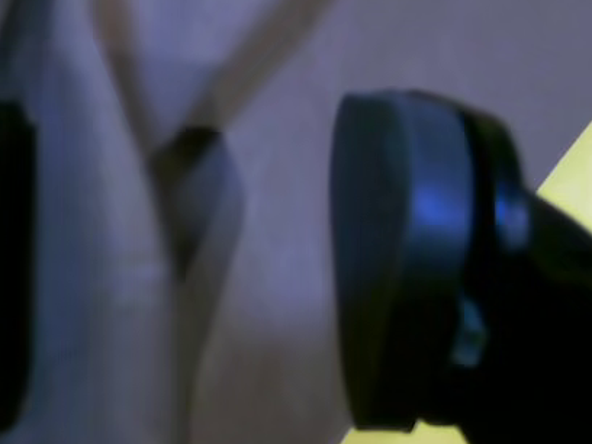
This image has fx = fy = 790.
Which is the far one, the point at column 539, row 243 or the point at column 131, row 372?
the point at column 131, row 372
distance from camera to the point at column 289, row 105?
approx. 0.166 meters
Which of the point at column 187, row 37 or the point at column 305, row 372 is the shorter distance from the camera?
the point at column 187, row 37
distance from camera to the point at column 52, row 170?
approx. 0.117 meters
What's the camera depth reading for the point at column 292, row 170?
approx. 0.168 meters
